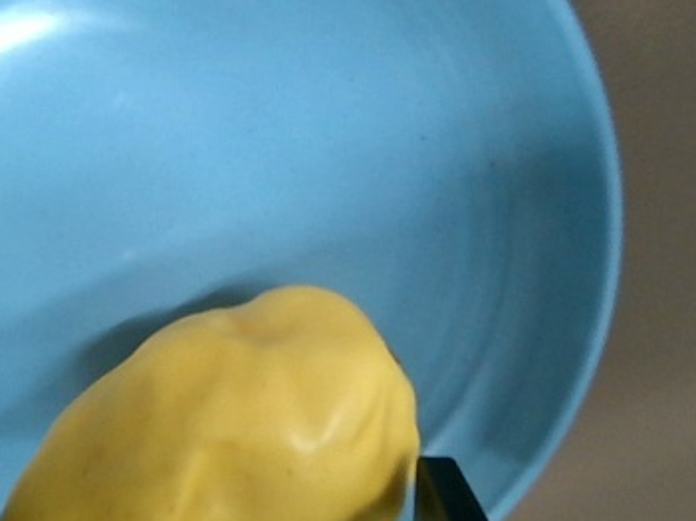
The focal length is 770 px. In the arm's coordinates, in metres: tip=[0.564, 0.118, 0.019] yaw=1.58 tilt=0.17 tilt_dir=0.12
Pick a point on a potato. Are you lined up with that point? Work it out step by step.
Potato: at (211, 476)
Spot straight below the gripper: (196, 472)
Offset right in the image ≈ 0.004 m
Offset up in the image ≈ 0.020 m
Image right, in the arm's axes = (cos(yaw), sin(yaw)) = (cos(1.58), sin(1.58)) = (-0.009, 1.000)
Image up, in the arm's axes = (-sin(yaw), cos(yaw)) = (-1.000, -0.009)
Move = offset right · image right + offset up · image up = 0.004 · (-0.009, 1.000) + 0.020 · (-1.000, -0.009) = (-0.020, 0.004) m
Target = tip + move = (0.564, 0.118) + (-0.020, 0.004) = (0.544, 0.122) m
Length of the move = √((-0.020)² + 0.004²) = 0.02040 m
Lined up (within 0.02 m)? 0.02040 ≥ 0.02, so no
